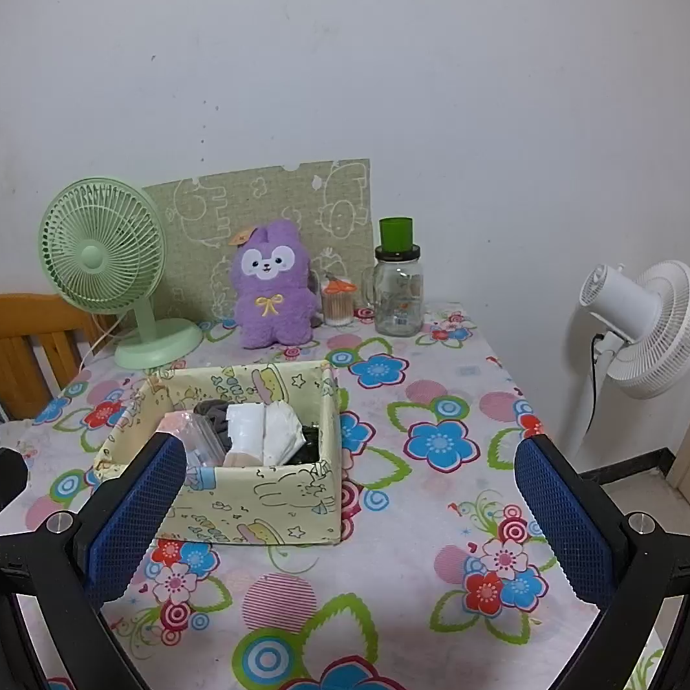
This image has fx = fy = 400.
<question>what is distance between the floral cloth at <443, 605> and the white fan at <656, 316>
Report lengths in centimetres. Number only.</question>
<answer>65.2</answer>
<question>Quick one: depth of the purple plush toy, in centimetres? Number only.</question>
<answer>62.6</answer>
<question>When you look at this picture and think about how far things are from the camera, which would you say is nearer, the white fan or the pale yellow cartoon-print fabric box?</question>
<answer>pale yellow cartoon-print fabric box</answer>
